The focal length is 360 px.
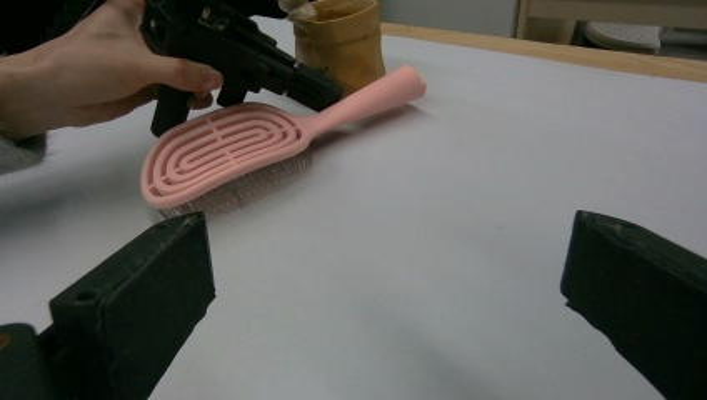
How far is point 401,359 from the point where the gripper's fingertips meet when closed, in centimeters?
7.4

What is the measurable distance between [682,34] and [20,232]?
217.0 cm

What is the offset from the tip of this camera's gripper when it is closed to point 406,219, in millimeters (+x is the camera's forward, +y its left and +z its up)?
(103, -23, -5)

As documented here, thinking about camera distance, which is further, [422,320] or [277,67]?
[277,67]

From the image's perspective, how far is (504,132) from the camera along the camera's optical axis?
0.877 feet

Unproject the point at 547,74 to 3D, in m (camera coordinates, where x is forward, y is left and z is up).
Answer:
(0.325, -0.176, 0.113)

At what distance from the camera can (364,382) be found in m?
0.15

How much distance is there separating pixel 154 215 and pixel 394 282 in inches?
7.06

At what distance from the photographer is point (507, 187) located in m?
0.22

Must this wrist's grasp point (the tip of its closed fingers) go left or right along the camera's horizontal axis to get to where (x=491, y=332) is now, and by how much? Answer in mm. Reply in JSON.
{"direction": "right", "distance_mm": 51}

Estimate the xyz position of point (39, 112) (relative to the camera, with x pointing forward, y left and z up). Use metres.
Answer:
(0.245, 0.214, 0.059)

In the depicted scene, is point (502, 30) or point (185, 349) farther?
point (502, 30)

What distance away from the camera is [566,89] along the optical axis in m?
0.30

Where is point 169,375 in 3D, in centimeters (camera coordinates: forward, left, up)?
(16.2, 8.3, -8.0)

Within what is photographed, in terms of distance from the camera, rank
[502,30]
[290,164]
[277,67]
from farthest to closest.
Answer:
[502,30], [290,164], [277,67]

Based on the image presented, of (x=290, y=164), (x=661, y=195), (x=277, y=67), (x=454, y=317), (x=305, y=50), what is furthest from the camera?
(x=305, y=50)

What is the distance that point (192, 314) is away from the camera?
0.267 feet

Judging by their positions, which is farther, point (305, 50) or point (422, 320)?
point (305, 50)

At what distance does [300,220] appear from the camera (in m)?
0.23

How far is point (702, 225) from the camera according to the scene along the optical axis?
0.592ft

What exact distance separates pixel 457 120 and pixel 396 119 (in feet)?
0.17

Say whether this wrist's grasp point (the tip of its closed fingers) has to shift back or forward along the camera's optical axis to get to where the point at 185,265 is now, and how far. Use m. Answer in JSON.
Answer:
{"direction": "back", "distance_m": 0.034}

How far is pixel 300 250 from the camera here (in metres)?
0.21

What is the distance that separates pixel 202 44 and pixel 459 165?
7.20 inches

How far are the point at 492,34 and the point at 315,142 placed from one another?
4.437 ft

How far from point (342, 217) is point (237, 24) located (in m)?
0.16

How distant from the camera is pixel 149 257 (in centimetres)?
6.9
